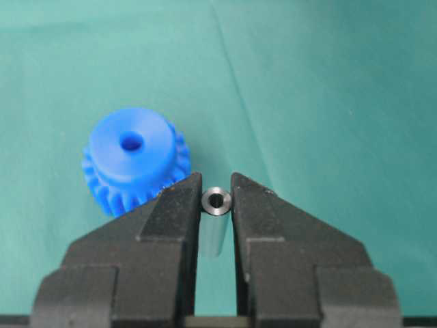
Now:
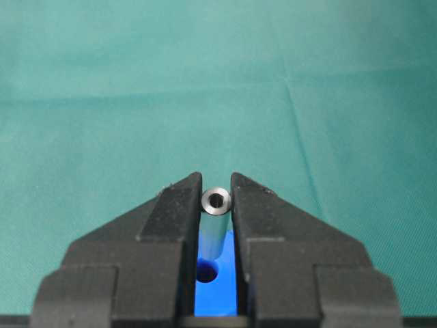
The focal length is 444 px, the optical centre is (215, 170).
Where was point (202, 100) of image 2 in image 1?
[136, 23]
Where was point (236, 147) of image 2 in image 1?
[168, 61]
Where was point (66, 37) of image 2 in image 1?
out of view
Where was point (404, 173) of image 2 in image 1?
[320, 72]
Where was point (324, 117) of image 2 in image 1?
[249, 31]
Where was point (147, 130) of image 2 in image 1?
[85, 51]
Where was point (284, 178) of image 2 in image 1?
[212, 83]
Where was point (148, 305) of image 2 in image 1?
on the gripper
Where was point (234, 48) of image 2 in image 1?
out of view
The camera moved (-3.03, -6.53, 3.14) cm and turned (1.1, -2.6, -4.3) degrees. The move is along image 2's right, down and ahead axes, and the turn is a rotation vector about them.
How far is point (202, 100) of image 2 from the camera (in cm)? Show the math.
Match in image 1: (136, 23)
Lens distortion: small
Without the rotation = (136, 23) rotated by (-1.1, 2.6, 4.3) degrees = (168, 29)
Shift in y = 29 - 100 = -71 px
Pixels from centre = 29 - 170 = -141 px
Depth = (focal length * move down - pixels from centre * move ahead) / shift = (444 * (-6.53) - (-141) * 3.14) / (-71) = (-2899.32 - (-442.74)) / (-71) = -2456.58 / (-71) = 34.6 cm
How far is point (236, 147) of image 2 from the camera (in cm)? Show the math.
Match in image 1: (168, 61)
Lens distortion: small
Without the rotation = (168, 61) rotated by (-1.1, 2.6, 4.3) degrees = (196, 68)
Shift in y = 68 - 147 = -79 px
Pixels from centre = 68 - 170 = -102 px
Depth = (focal length * move down - pixels from centre * move ahead) / shift = (444 * (-6.53) - (-102) * 3.14) / (-79) = (-2899.32 - (-320.28)) / (-79) = -2579.04 / (-79) = 32.6 cm
